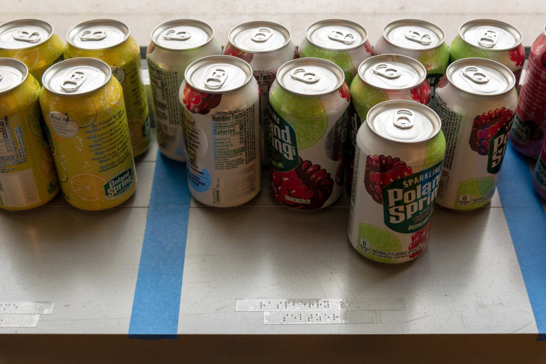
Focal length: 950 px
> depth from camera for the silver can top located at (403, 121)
About 27.8 inches from the camera.
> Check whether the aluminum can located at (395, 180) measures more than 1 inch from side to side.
yes
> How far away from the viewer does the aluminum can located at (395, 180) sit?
The camera is 27.4 inches from the aluminum can located at (395, 180).
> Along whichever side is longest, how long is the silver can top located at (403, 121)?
It measures roughly 2.2 inches.
